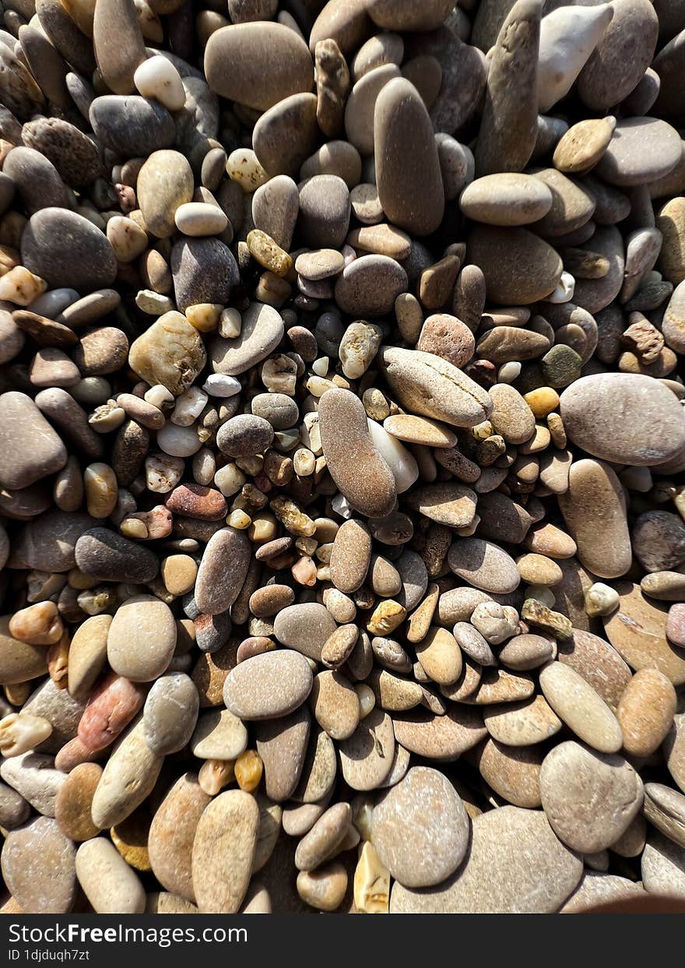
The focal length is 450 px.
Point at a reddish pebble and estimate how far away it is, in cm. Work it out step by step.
Location: (110, 710)
Edge pixels: (84, 745), (131, 681)
Apparent size = √((131 - 84)² + (745 - 681)²) = 79 px
Actual size ≈ 2.8 cm
Depth = focal length × actual size / apparent size = 450 × 2.8 / 79 = 15.9 cm
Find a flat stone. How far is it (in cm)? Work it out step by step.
Location: (502, 871)
Edge pixels: (390, 909), (566, 849)
Apparent size = √((566 - 390)² + (909 - 849)²) = 186 px
Actual size ≈ 6.4 cm
Depth = focal length × actual size / apparent size = 450 × 6.4 / 186 = 15.5 cm
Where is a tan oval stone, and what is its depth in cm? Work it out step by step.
Location: (224, 852)
Edge pixels: (214, 913), (235, 790)
Apparent size = √((235 - 214)² + (913 - 790)²) = 125 px
Actual size ≈ 4.1 cm
Depth = focal length × actual size / apparent size = 450 × 4.1 / 125 = 14.8 cm
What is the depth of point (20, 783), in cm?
15.9
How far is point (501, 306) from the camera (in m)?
0.179
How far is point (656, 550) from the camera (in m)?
0.183
